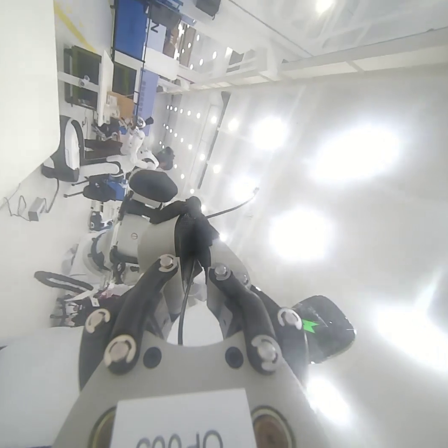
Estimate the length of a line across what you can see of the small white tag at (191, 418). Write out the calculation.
True size: about 3.4 cm
Edges: (115, 418), (250, 418)
Apparent size = 250 - 115 = 135 px
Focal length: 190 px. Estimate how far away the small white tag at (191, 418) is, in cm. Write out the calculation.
Distance from the camera = focal length * true size / apparent size = 190 * 3.4 / 135 = 4.8 cm
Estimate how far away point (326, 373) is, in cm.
349.1
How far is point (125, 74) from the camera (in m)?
2.61
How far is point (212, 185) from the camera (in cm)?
582.1
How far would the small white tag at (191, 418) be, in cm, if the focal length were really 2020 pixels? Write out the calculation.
Distance from the camera = focal length * true size / apparent size = 2020 * 3.4 / 135 = 50.9 cm
